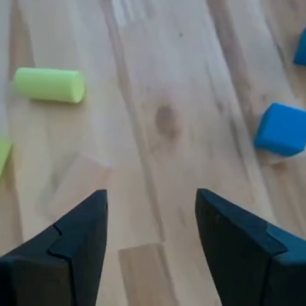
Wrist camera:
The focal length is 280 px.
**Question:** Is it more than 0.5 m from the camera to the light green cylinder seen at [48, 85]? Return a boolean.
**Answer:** False

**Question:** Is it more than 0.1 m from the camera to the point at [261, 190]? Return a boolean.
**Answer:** True

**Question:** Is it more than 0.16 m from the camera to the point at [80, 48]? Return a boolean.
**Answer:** True

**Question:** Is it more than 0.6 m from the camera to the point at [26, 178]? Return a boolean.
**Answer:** False

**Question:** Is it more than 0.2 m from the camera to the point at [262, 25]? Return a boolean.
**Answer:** True

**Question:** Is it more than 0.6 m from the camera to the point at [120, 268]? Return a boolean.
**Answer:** False

